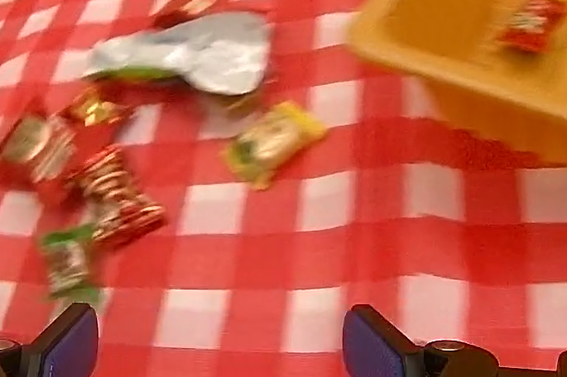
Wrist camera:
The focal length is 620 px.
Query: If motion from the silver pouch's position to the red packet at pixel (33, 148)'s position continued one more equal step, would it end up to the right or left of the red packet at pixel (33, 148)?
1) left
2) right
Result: 1) left
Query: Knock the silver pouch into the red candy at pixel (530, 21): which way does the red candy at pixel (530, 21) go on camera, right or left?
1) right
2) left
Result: 1) right
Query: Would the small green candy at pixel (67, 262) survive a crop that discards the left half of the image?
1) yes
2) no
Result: 2) no
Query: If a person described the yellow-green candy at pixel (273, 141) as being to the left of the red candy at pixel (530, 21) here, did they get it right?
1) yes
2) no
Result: 1) yes
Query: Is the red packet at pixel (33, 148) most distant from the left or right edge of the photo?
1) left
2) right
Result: 2) right
